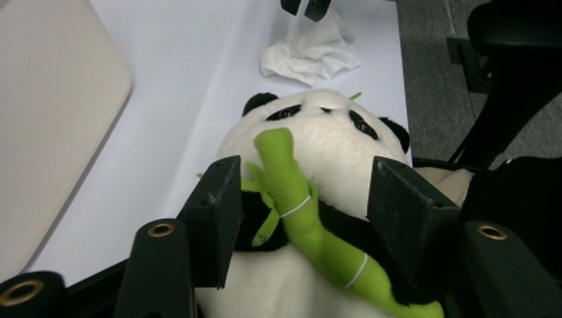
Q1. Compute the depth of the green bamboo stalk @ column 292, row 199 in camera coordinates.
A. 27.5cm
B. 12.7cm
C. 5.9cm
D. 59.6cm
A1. B

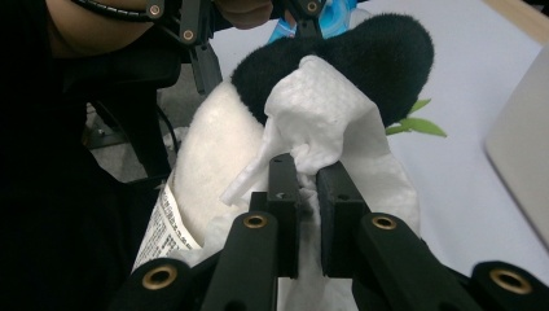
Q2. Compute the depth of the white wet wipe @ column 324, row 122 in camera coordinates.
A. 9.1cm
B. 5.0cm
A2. A

